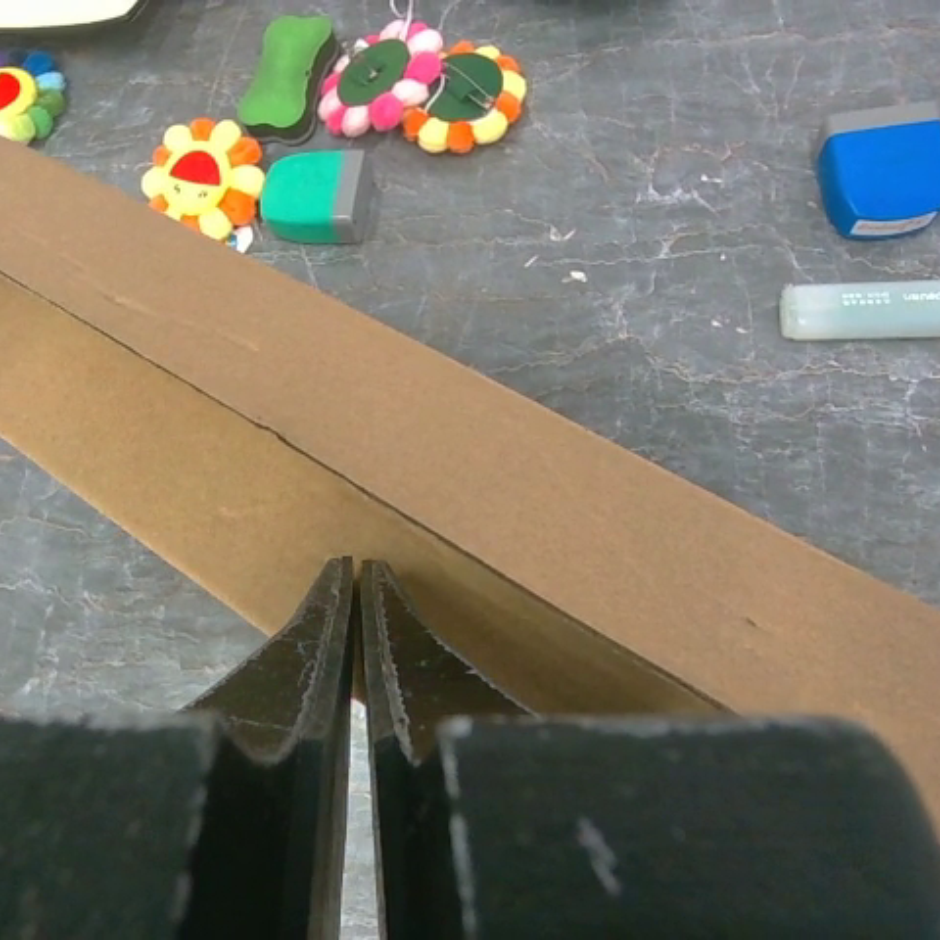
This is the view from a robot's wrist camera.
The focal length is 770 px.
Current distance from fingertips to the plain brown corrugated cardboard box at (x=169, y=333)? Use cm. Answer in JSON.
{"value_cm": 6.0}
left or right for the pale green highlighter pen
Answer in JSON.
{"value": "right"}
If the end effector travels 30 cm straight along where it's pointed, does it stop short of the pale green highlighter pen? Answer in JSON.
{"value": false}
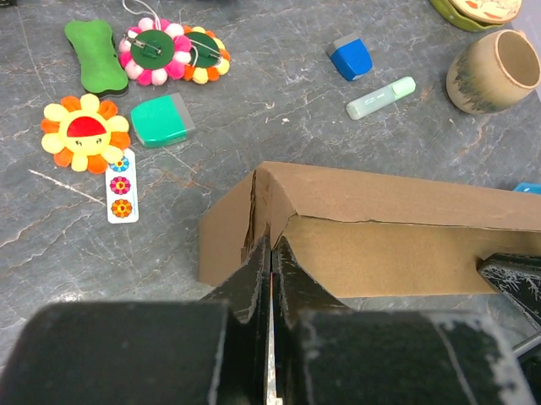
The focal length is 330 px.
Current distance from fingertips to the pale green highlighter pen? Use cm. Answer in JSON.
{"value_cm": 37.0}
left or right for the plain brown corrugated cardboard box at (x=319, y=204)
Answer in JSON.
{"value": "right"}
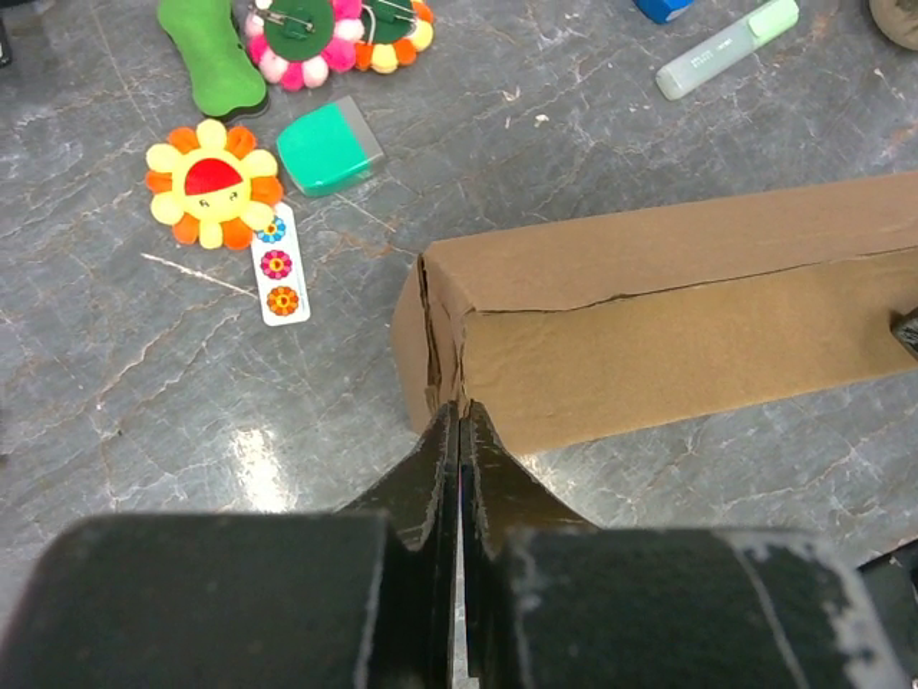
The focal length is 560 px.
Current distance from fingertips to the pale green highlighter pen at (x=766, y=22)? Use cm. Answer in JSON.
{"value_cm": 38.9}
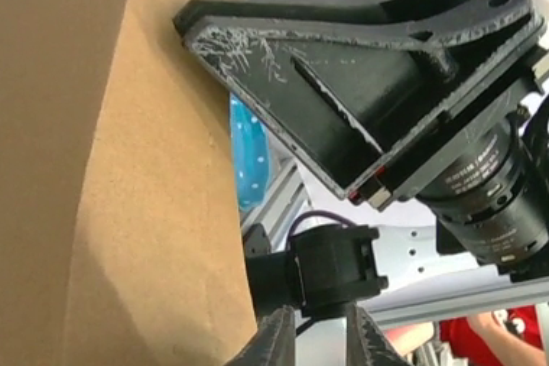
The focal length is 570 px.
Current distance from fingertips to the plain brown corrugated cardboard box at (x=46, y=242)? Use cm. Answer in JSON.
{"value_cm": 7.0}
